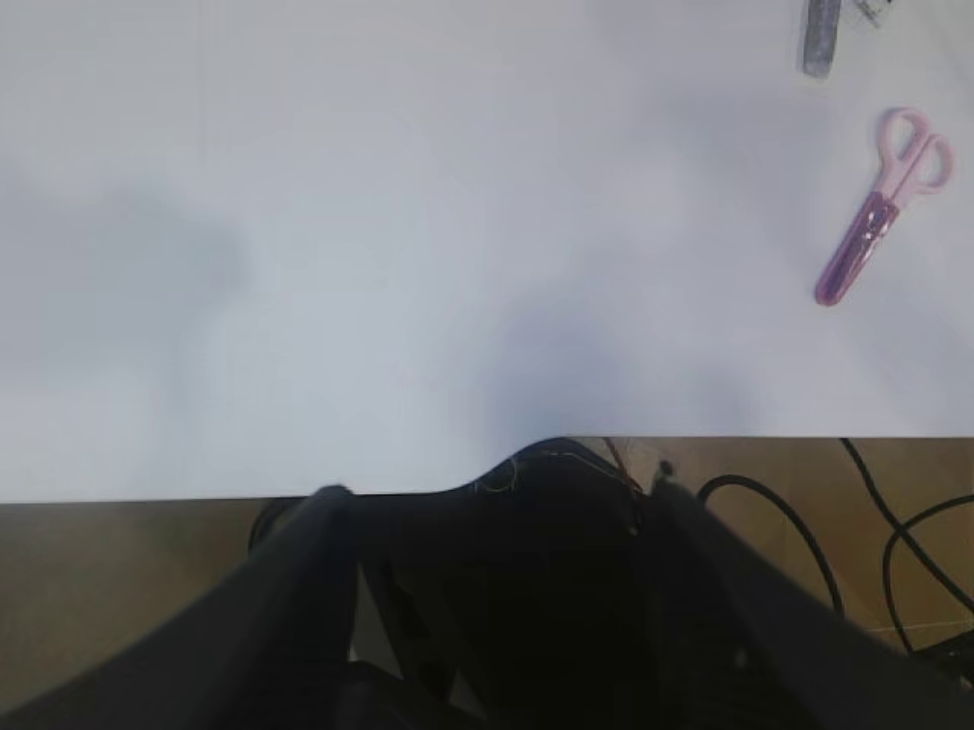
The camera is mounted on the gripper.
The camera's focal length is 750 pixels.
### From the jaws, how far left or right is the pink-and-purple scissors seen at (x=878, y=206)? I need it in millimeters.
Right by 207 mm

